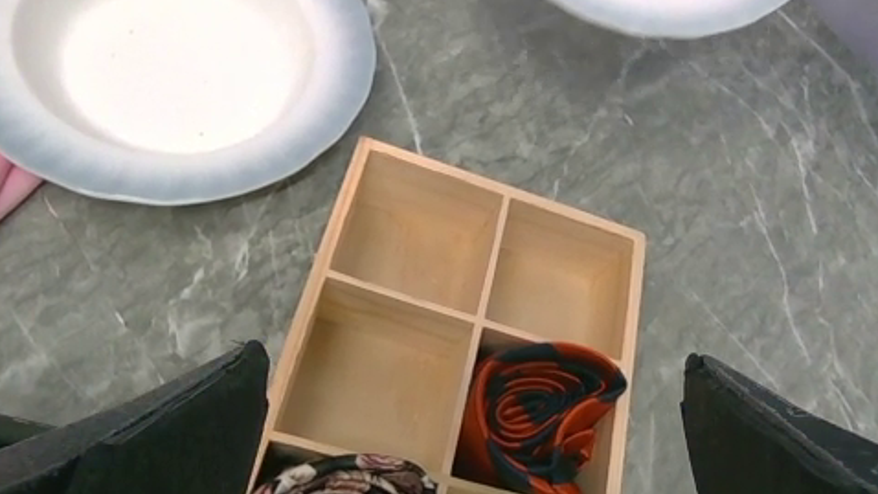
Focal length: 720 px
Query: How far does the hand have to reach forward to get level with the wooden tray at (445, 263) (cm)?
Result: Around 18.2 cm forward.
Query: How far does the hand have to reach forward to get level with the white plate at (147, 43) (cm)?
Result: Around 25.7 cm forward.
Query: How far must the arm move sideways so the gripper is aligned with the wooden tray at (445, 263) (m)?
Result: For the wooden tray at (445, 263): 0.028 m to the left.
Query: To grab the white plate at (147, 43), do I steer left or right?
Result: Left, judging by the image.
